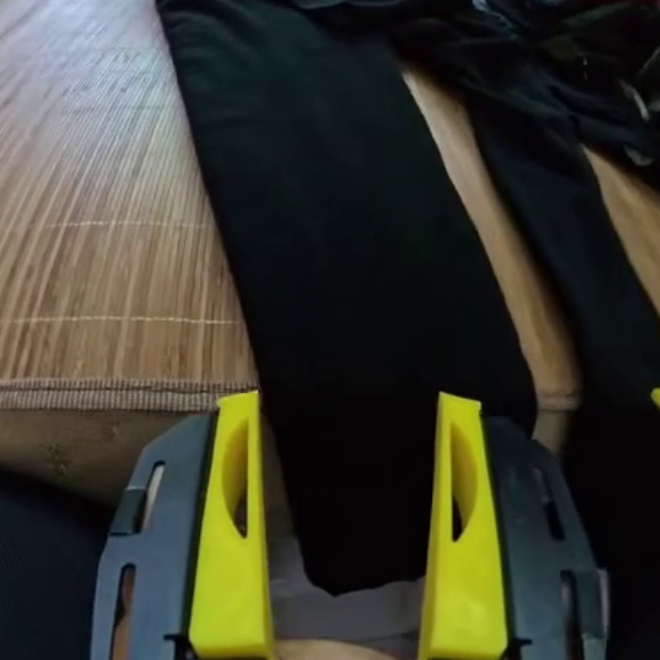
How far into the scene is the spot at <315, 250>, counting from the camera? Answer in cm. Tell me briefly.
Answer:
27.5 centimeters or so.
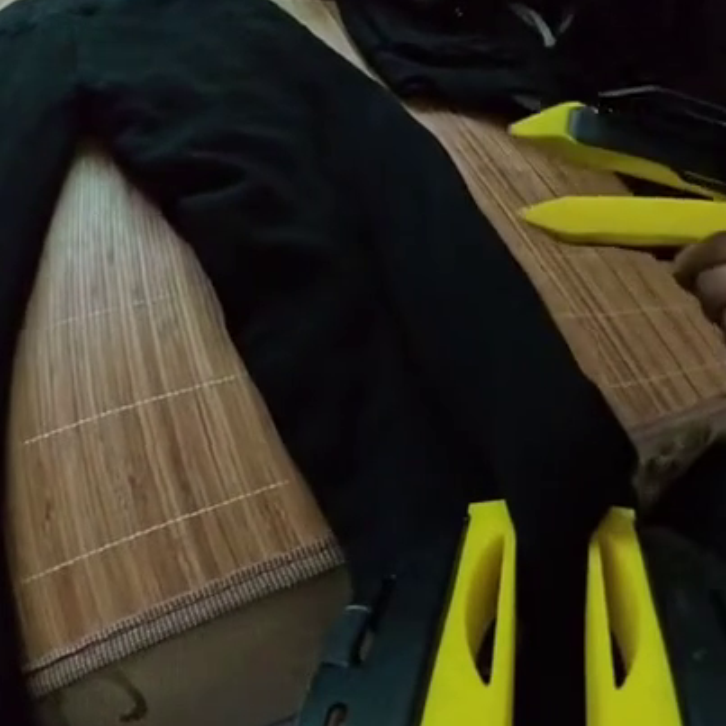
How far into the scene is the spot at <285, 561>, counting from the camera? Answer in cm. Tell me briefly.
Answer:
25.7 centimeters or so.
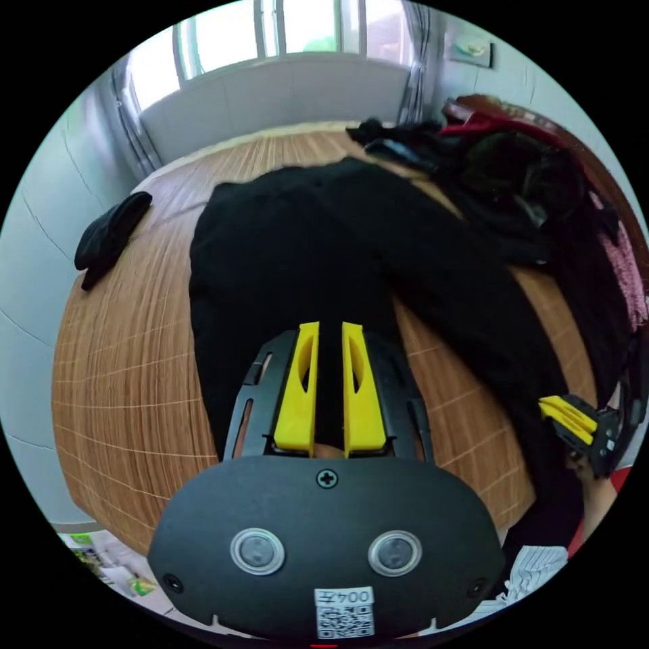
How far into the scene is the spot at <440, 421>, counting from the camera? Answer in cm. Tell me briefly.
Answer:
20.8 centimeters or so.
